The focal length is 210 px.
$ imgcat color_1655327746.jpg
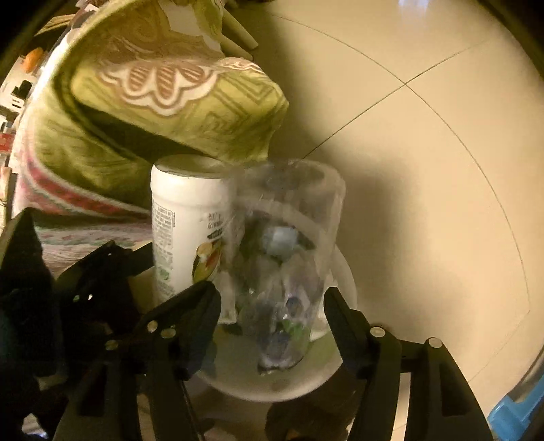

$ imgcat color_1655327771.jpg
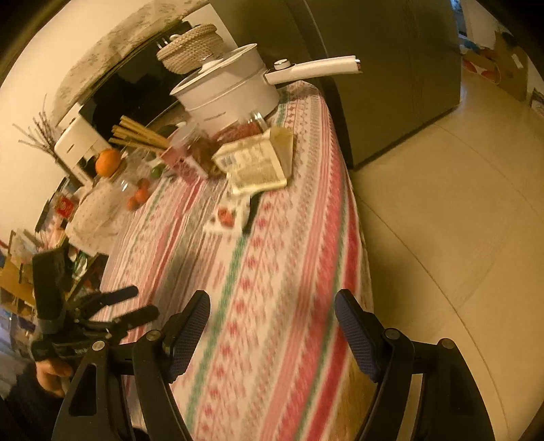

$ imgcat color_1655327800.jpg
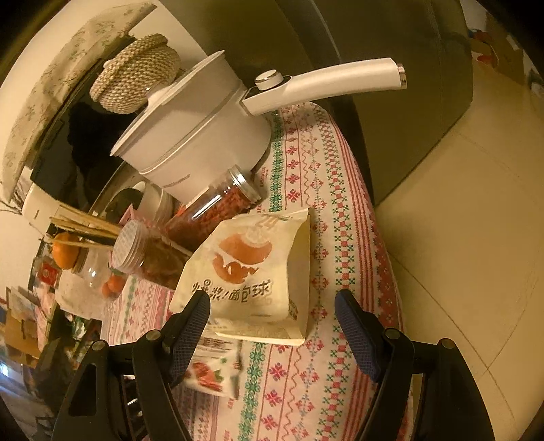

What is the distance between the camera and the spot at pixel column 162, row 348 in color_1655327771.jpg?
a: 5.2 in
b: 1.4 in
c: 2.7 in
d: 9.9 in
c: 2.7 in
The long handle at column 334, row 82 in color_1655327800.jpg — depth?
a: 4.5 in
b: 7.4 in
b: 7.4 in
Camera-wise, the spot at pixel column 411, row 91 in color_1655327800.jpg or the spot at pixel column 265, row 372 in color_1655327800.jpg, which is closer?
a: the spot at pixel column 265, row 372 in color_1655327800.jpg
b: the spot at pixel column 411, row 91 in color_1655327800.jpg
a: the spot at pixel column 265, row 372 in color_1655327800.jpg
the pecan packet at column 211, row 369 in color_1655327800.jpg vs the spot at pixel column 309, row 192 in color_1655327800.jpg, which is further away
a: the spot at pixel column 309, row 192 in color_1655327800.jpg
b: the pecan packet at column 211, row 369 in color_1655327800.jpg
a: the spot at pixel column 309, row 192 in color_1655327800.jpg
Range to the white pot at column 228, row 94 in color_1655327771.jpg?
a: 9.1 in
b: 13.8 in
b: 13.8 in
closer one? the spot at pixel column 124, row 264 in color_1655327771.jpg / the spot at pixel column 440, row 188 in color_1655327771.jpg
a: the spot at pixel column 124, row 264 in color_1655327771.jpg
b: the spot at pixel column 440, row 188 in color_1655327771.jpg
a: the spot at pixel column 124, row 264 in color_1655327771.jpg
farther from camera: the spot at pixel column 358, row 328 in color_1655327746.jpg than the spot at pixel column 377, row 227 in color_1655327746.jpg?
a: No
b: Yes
a: No
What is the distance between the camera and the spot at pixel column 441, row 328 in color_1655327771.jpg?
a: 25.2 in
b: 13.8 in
b: 13.8 in
